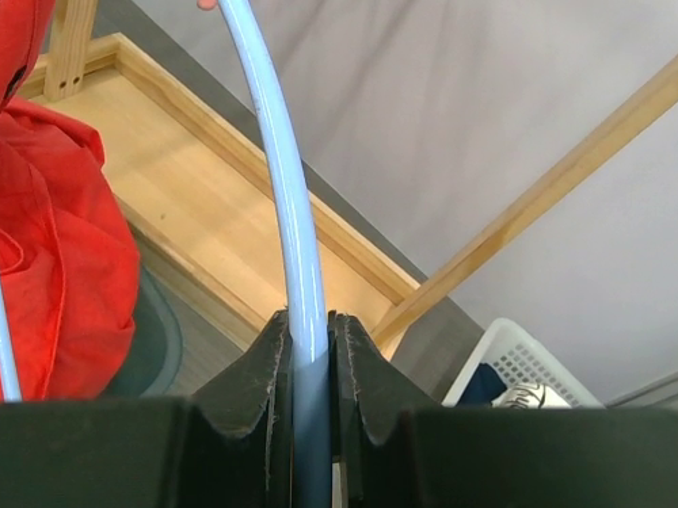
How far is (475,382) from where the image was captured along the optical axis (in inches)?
27.22

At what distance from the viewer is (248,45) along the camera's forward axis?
0.133m

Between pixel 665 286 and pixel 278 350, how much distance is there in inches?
27.97

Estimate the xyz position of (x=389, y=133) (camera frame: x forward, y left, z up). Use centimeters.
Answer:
(76.6, -7.3, 17.3)

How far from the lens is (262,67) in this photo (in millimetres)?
131

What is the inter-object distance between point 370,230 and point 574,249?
0.979ft

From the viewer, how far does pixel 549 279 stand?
750 millimetres

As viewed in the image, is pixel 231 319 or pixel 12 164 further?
pixel 231 319

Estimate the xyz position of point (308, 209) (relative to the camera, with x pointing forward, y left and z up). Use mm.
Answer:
(126, 7, 11)

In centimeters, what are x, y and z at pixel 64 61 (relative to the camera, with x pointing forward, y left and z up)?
(63.4, 33.2, 23.3)

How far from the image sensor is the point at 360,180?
83.1cm

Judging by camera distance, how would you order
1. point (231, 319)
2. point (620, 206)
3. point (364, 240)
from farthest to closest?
point (364, 240) > point (620, 206) > point (231, 319)

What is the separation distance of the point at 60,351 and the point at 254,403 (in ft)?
1.119

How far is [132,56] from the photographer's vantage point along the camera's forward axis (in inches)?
28.88

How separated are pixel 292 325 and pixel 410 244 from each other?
734mm

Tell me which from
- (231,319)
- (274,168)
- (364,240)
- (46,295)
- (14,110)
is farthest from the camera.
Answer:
(364,240)

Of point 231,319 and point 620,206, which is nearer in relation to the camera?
point 231,319

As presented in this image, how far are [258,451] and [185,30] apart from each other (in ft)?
3.022

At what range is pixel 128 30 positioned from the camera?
0.831 metres

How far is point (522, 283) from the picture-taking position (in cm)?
77.5

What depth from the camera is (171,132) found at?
0.741 m

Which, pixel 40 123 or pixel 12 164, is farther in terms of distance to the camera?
pixel 40 123

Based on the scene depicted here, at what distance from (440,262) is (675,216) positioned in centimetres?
31.8
